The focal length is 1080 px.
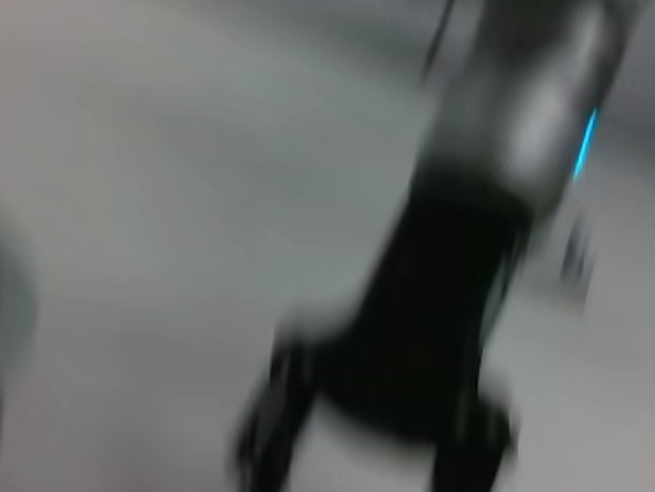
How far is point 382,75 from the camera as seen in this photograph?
2.769ft

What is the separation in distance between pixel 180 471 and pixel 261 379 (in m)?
0.080

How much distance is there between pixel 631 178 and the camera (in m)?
0.872

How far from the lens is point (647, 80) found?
2.787 feet

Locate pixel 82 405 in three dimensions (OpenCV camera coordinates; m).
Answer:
(-0.118, 0.077, 0.520)

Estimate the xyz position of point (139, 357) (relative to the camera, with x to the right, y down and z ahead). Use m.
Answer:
(-0.097, 0.058, 0.557)

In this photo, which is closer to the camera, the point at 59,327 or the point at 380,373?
the point at 380,373

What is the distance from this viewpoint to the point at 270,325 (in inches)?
23.82

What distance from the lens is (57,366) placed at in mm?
535

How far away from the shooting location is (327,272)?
0.659 meters

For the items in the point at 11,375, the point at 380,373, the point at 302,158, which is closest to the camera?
the point at 11,375

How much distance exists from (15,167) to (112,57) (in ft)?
0.543

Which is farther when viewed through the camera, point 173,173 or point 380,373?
point 173,173

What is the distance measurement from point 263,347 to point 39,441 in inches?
5.50

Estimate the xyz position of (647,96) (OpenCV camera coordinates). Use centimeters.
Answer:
(24.8, -11.7, 85.7)

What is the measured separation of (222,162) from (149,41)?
0.157 metres

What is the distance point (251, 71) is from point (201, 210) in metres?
0.196

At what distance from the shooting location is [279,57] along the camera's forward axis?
0.862m

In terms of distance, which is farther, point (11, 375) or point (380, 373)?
point (380, 373)

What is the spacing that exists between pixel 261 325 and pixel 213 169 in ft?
0.490

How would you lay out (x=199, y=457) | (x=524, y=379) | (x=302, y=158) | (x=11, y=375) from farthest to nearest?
(x=302, y=158) → (x=524, y=379) → (x=199, y=457) → (x=11, y=375)

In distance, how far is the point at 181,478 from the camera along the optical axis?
504mm

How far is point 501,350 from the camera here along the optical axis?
0.648m
